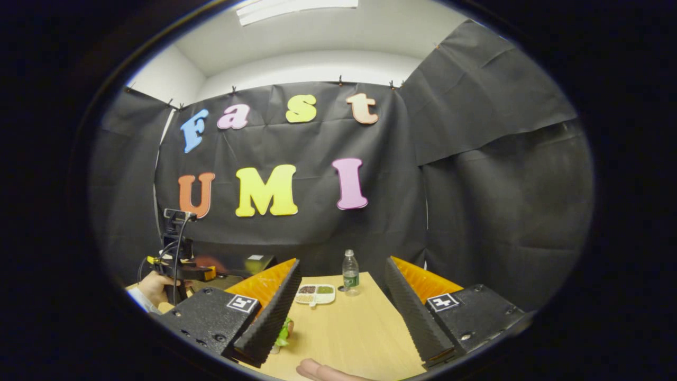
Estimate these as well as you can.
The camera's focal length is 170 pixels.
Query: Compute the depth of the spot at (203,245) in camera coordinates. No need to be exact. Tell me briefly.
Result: The spot at (203,245) sits 71 cm from the camera.
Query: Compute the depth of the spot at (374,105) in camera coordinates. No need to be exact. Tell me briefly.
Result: The spot at (374,105) sits 101 cm from the camera.
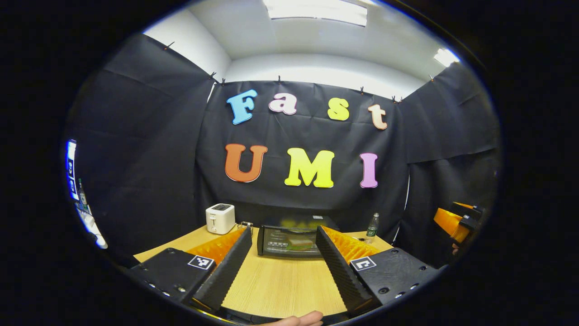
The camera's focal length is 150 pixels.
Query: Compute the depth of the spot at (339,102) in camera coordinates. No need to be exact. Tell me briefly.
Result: The spot at (339,102) sits 106 cm from the camera.
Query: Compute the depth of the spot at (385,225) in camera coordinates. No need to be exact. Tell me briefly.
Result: The spot at (385,225) sits 83 cm from the camera.
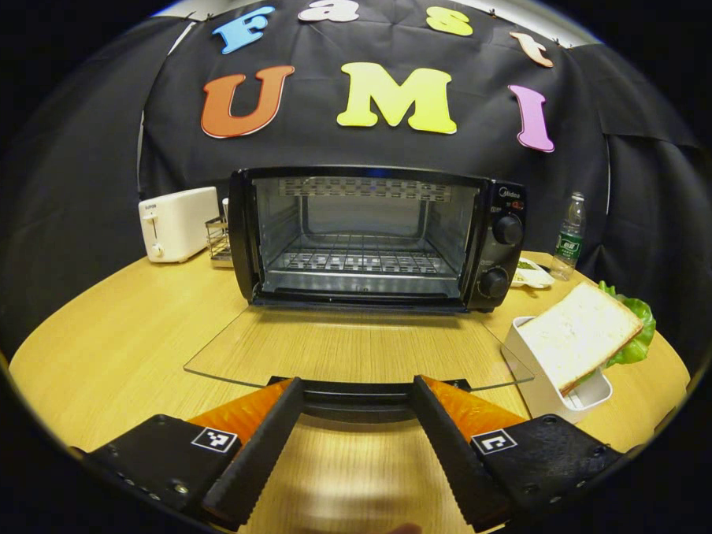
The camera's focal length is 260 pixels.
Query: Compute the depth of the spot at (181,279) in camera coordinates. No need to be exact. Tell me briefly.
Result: The spot at (181,279) sits 37 cm from the camera.
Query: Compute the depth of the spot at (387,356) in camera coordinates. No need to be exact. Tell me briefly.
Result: The spot at (387,356) sits 24 cm from the camera.
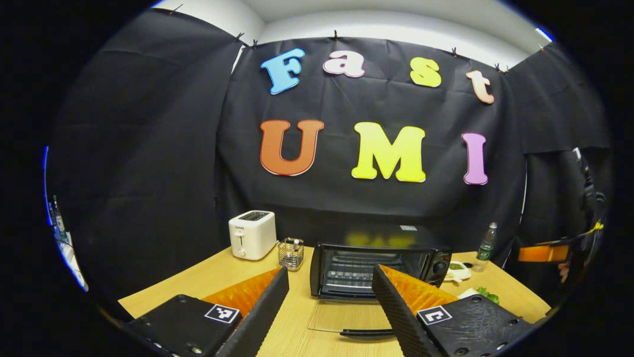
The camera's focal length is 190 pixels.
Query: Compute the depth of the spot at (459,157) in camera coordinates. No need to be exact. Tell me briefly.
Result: The spot at (459,157) sits 68 cm from the camera.
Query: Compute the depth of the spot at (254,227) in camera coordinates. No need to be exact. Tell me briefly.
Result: The spot at (254,227) sits 57 cm from the camera.
